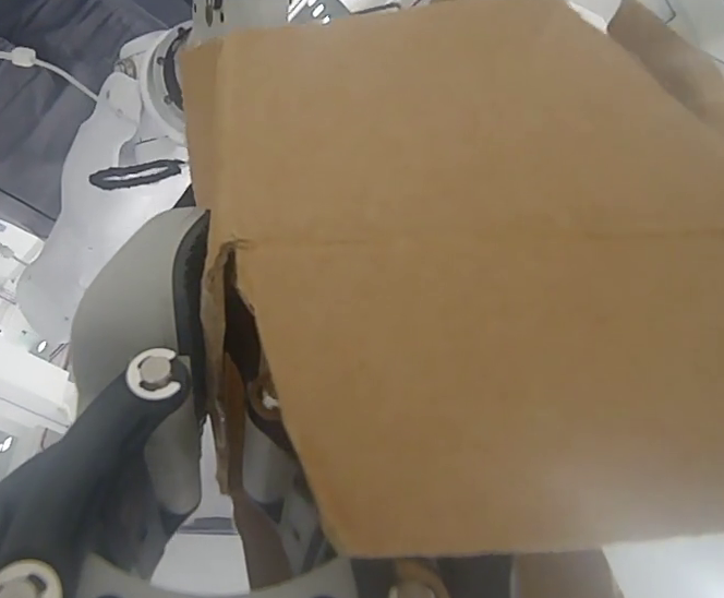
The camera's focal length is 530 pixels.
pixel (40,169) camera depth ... 24.6 inches
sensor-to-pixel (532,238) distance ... 3.8 inches
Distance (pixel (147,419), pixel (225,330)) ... 0.9 inches
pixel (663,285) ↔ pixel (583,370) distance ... 0.9 inches
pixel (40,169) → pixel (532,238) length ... 28.3 inches
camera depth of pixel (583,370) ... 3.4 inches
